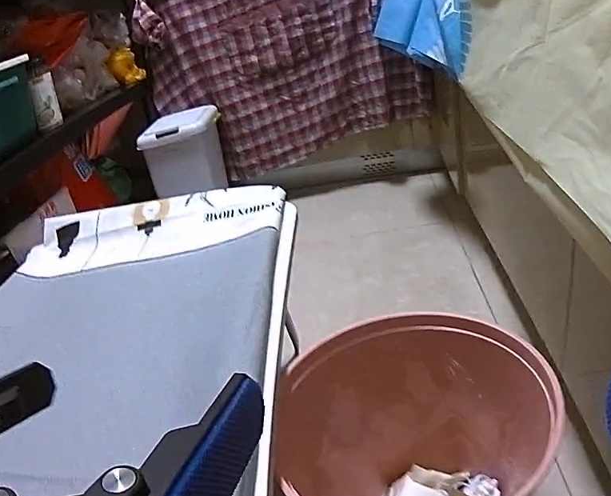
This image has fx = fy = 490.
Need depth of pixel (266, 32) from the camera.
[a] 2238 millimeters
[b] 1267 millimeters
b

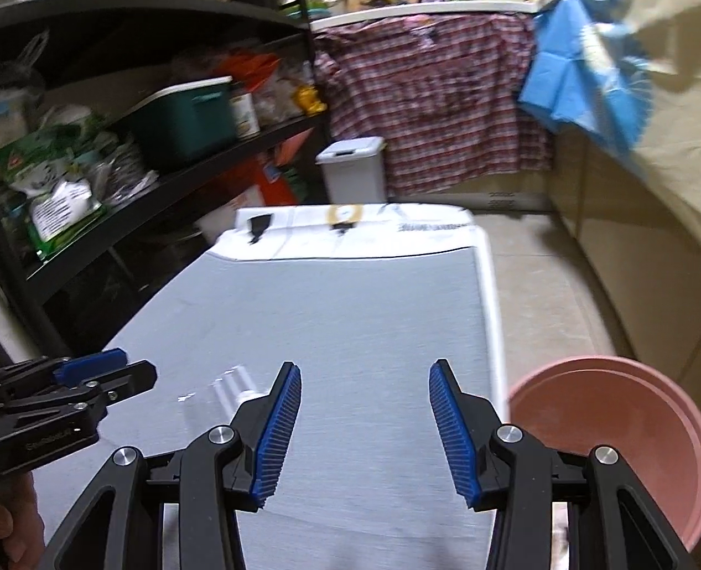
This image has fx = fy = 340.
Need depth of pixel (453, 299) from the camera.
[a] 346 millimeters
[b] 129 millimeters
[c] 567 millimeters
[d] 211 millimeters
a

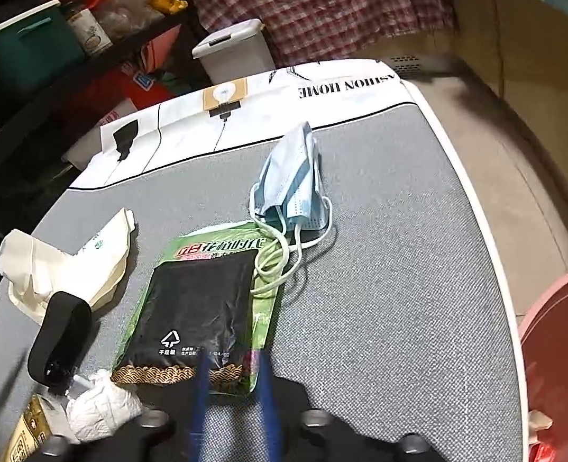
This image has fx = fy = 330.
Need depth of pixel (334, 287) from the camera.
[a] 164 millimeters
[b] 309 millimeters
a

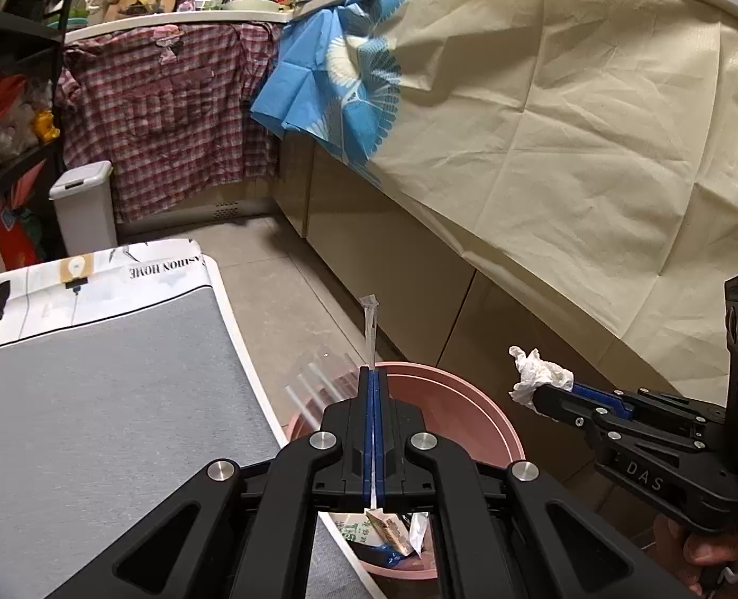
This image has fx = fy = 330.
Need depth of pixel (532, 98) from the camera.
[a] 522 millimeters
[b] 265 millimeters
b

